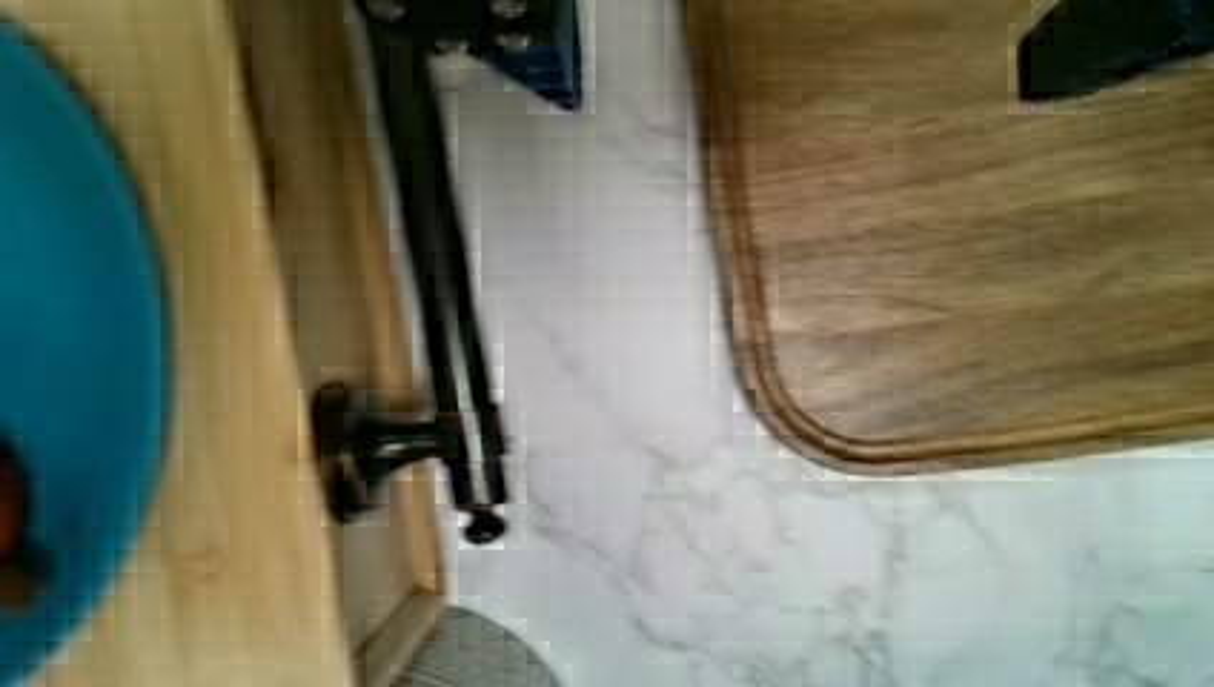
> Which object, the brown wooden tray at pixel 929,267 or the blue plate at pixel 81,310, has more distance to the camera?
the brown wooden tray
